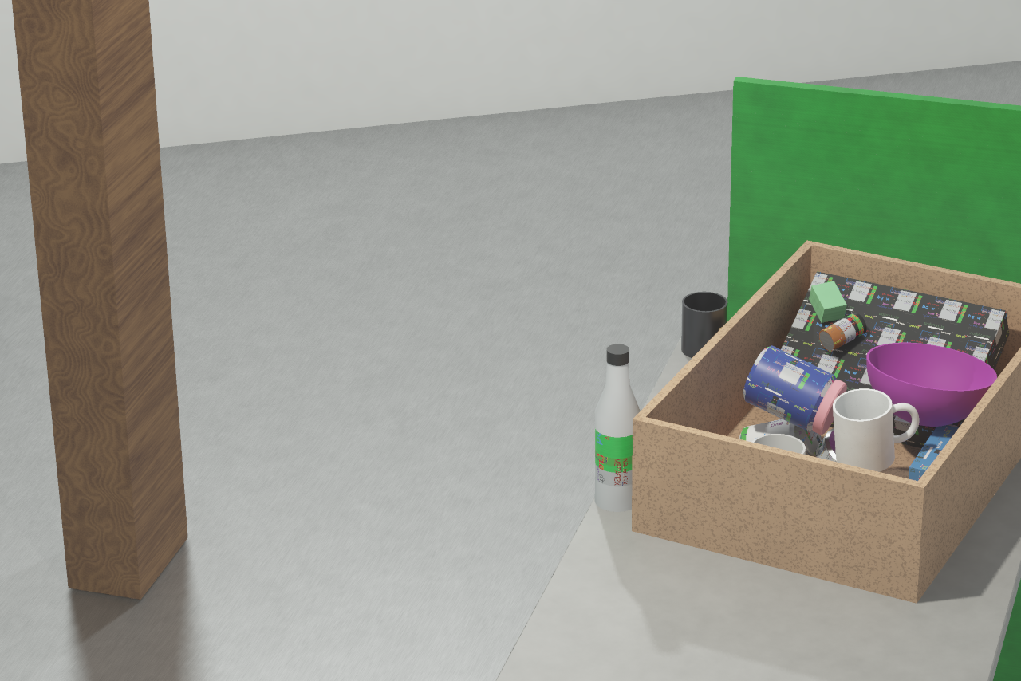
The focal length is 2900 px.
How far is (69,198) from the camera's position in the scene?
489.7 centimetres

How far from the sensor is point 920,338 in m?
4.078

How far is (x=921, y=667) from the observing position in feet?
11.667

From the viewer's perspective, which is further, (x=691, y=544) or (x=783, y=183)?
(x=783, y=183)

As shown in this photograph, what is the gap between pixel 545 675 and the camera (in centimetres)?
355.0

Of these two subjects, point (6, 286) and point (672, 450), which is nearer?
point (672, 450)

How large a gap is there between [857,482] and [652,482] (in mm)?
292

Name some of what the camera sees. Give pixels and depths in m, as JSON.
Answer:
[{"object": "battery", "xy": [842, 332], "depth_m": 4.066}, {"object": "bottle", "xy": [615, 434], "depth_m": 3.839}]

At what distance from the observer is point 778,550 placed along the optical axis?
3751 millimetres

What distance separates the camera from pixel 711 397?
13.058 feet

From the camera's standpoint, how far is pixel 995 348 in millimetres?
4068

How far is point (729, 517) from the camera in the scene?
3.765 meters

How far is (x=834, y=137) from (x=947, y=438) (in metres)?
0.765

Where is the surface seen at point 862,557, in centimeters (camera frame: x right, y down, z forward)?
(44.9, 27.7, 369.4)

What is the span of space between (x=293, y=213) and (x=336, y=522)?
139.9 centimetres

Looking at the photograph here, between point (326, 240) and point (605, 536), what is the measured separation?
2839 mm

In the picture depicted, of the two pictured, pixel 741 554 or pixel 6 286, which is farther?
pixel 6 286

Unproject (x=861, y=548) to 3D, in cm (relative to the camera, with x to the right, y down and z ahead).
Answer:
(44.6, 26.4, 368.9)
